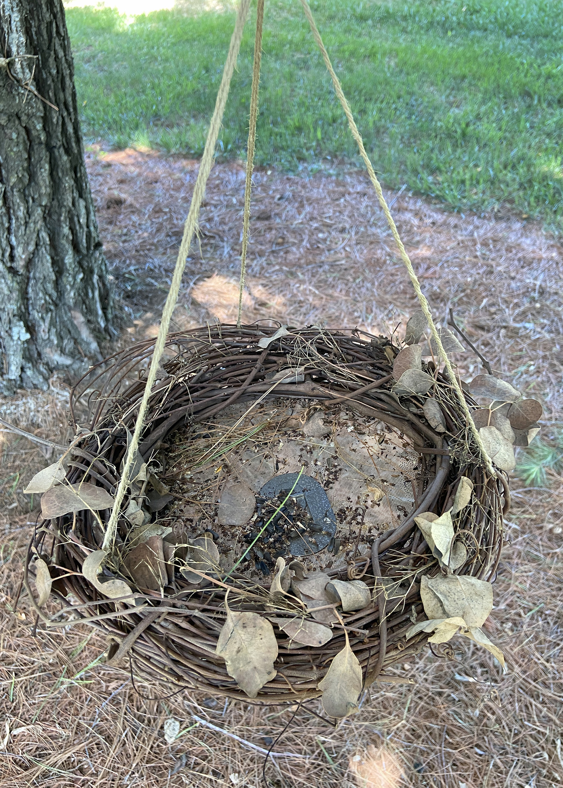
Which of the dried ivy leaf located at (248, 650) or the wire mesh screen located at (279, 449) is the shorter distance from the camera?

The dried ivy leaf

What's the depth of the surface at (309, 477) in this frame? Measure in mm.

638 mm

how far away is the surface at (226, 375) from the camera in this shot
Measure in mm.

620 mm

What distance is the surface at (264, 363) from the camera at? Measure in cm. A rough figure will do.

63 cm

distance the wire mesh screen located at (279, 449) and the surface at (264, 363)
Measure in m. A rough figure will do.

0.09 m

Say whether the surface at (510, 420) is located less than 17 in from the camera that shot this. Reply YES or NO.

NO

